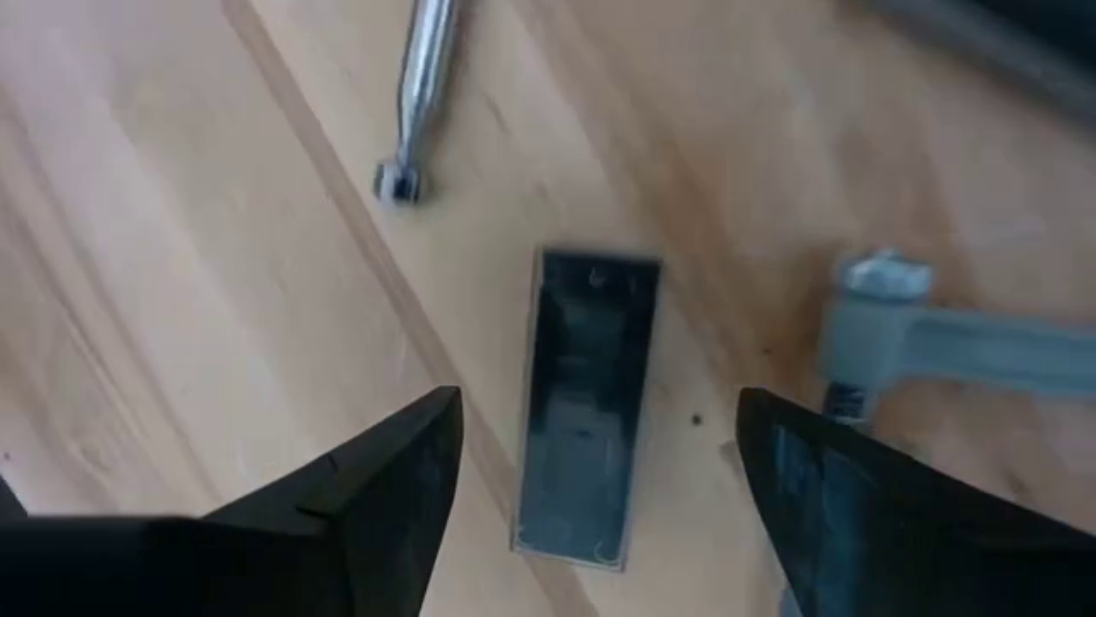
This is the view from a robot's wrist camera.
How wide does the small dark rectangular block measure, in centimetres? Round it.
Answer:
Approx. 2 cm
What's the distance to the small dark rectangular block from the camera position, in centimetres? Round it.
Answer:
Approx. 11 cm
